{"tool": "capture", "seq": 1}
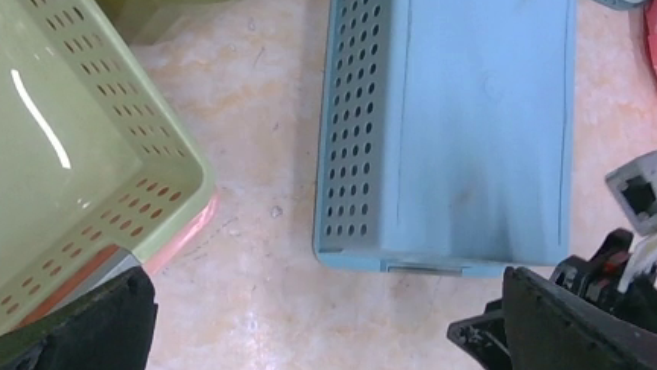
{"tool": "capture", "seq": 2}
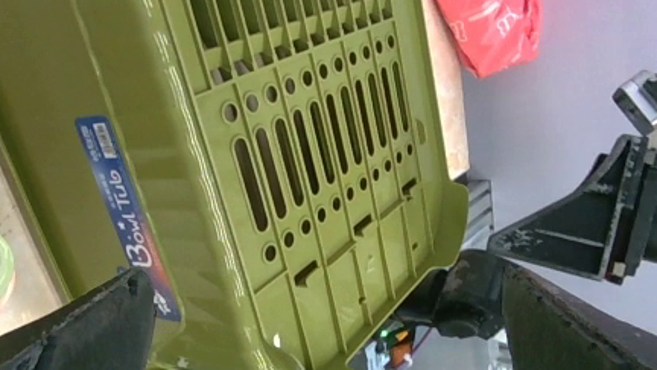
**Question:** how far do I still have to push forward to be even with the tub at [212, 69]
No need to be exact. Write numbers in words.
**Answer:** One hundred forty-one millimetres

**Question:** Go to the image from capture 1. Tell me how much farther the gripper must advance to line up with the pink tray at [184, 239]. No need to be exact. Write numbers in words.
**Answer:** One hundred twenty-six millimetres

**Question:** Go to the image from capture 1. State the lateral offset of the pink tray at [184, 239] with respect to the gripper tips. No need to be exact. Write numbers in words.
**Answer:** Eighty-four millimetres to the left

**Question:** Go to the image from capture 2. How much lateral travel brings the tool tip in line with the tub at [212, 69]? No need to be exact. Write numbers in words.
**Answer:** Fifty-four millimetres to the left

